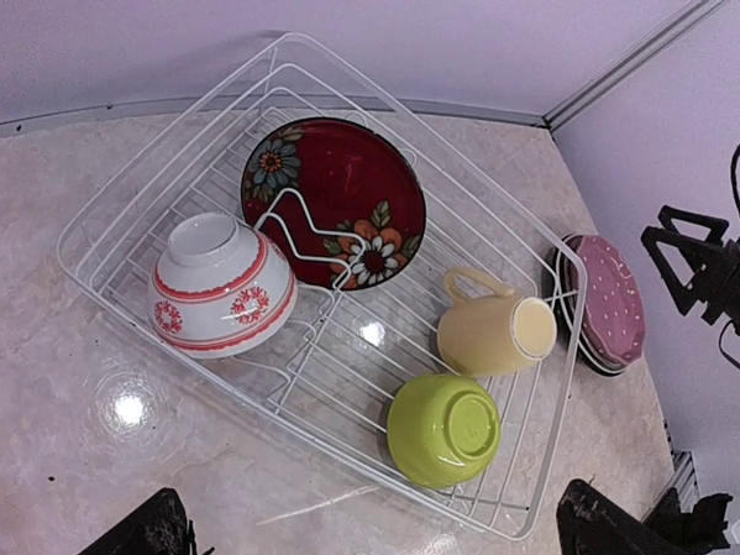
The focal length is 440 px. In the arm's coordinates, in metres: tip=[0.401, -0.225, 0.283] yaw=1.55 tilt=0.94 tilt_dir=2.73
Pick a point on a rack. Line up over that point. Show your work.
Rack: at (131, 173)
Where the gripper would land: (215, 477)
Gap right in the image ≈ -0.111 m
Gap up in the image ≈ 0.263 m
Image right, in the arm's axes = (cos(yaw), sin(yaw)) = (cos(1.55), sin(1.55)) = (0.021, 1.000)
Image up, in the arm's axes = (-sin(yaw), cos(yaw)) = (-1.000, 0.021)
Move = gap right × image right + gap up × image up = -0.111 × (0.021, 1.000) + 0.263 × (-1.000, 0.021) = (-0.265, -0.105) m
Goal = tip + move = (0.401, -0.225) + (-0.265, -0.105) = (0.136, -0.330) m
Length of the move = √((-0.265)² + (-0.105)²) = 0.285 m
Lined up to begin with (within 0.02 m)? 0.285 ≥ 0.02, so no
